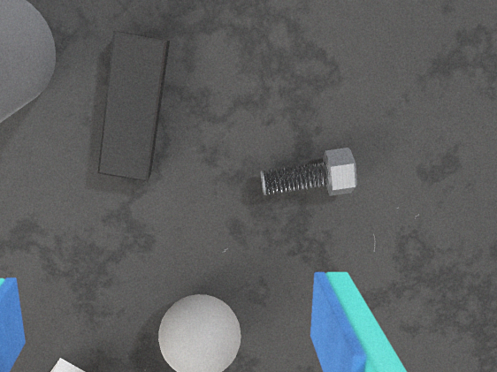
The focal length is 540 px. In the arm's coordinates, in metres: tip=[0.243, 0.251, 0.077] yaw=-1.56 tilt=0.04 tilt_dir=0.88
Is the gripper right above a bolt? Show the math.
Bolt: at (309, 175)
Spot straight below the gripper: (192, 175)
Offset right in the picture ≈ 0.053 m
Offset up in the picture ≈ 0.003 m
Picture right, in the arm's axes = (cos(yaw), sin(yaw)) = (cos(-1.56), sin(-1.56)) = (0.011, -1.000)
Picture up, in the arm's axes = (-sin(yaw), cos(yaw)) = (1.000, 0.011)
Move = offset right * picture right + offset up * picture up = 0.053 * (0.011, -1.000) + 0.003 * (1.000, 0.011) = (0.004, -0.053) m
Goal = tip + move = (0.243, 0.251) + (0.004, -0.053) = (0.247, 0.198) m
Length of the move = sqrt(0.004^2 + (-0.053)^2) = 0.053 m
Lined up (within 0.02 m)? 0.053 >= 0.02, so no
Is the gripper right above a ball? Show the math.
Ball: at (199, 336)
Spot straight below the gripper: (192, 175)
Offset right in the picture ≈ 0.003 m
Offset up in the picture ≈ -0.065 m
Picture right, in the arm's axes = (cos(yaw), sin(yaw)) = (cos(-1.56), sin(-1.56)) = (0.011, -1.000)
Picture up, in the arm's axes = (-sin(yaw), cos(yaw)) = (1.000, 0.011)
Move = offset right * picture right + offset up * picture up = 0.003 * (0.011, -1.000) + (-0.065) * (1.000, 0.011) = (-0.065, -0.004) m
Goal = tip + move = (0.243, 0.251) + (-0.065, -0.004) = (0.178, 0.247) m
Length of the move = sqrt((-0.065)^2 + (-0.004)^2) = 0.065 m
Lined up (within 0.02 m)? 0.065 >= 0.02, so no
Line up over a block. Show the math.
Block: at (133, 105)
Spot straight below the gripper: (192, 175)
Offset right in the picture ≈ -0.025 m
Offset up in the picture ≈ 0.034 m
Picture right, in the arm's axes = (cos(yaw), sin(yaw)) = (cos(-1.56), sin(-1.56)) = (0.011, -1.000)
Picture up, in the arm's axes = (-sin(yaw), cos(yaw)) = (1.000, 0.011)
Move = offset right * picture right + offset up * picture up = -0.025 * (0.011, -1.000) + 0.034 * (1.000, 0.011) = (0.034, 0.025) m
Goal = tip + move = (0.243, 0.251) + (0.034, 0.025) = (0.277, 0.276) m
Length of the move = sqrt(0.034^2 + 0.025^2) = 0.042 m
Already lined up (within 0.02 m)? 0.042 >= 0.02, so no
